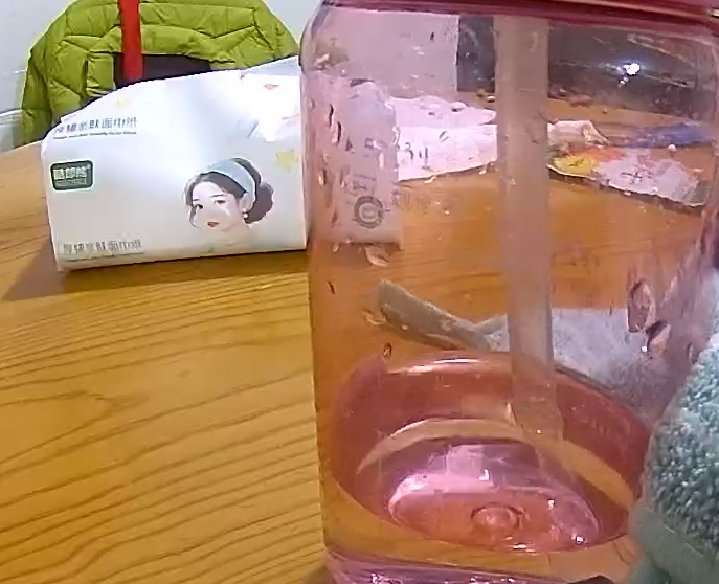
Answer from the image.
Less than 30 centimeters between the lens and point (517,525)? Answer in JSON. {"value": true}
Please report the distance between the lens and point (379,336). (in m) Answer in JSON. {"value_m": 0.106}
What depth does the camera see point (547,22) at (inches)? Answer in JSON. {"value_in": 3.2}
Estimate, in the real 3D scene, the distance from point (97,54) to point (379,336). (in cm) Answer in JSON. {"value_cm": 138.5}
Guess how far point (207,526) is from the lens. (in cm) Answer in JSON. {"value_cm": 19.2}
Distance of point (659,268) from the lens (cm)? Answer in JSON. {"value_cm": 9.4}
